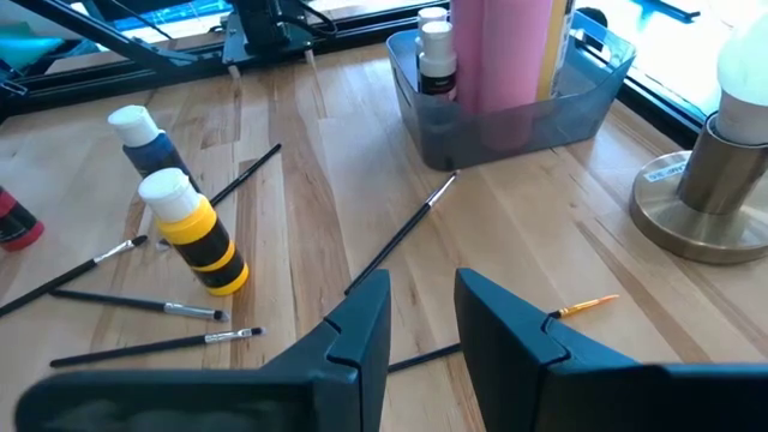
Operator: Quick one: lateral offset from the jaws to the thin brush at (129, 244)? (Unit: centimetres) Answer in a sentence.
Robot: The lateral shift required before the jaws line up with the thin brush at (129, 244) is 23.5 centimetres left.
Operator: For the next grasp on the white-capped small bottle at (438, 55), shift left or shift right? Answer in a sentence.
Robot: To center on the white-capped small bottle at (438, 55), the arm must translate right.
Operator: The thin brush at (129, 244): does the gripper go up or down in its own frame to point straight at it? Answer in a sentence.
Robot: In the end effector's frame, the vertical direction toward the thin brush at (129, 244) is down.
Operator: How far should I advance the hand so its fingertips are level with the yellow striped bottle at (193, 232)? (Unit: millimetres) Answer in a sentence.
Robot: Along the tool axis, the yellow striped bottle at (193, 232) sits beyond the tool tip by 127 millimetres.
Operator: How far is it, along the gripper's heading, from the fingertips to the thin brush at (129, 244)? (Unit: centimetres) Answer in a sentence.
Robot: The fingertips would draw even with the thin brush at (129, 244) after a forward move of 20.3 centimetres.
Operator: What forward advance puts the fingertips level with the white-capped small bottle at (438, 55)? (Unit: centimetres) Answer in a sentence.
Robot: Looking down the gripper's axis, the fingertips are behind the white-capped small bottle at (438, 55) by 26.2 centimetres.
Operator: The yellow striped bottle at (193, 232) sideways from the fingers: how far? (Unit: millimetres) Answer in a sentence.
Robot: The lateral move that lines the hand up with the yellow striped bottle at (193, 232) is 135 millimetres left.
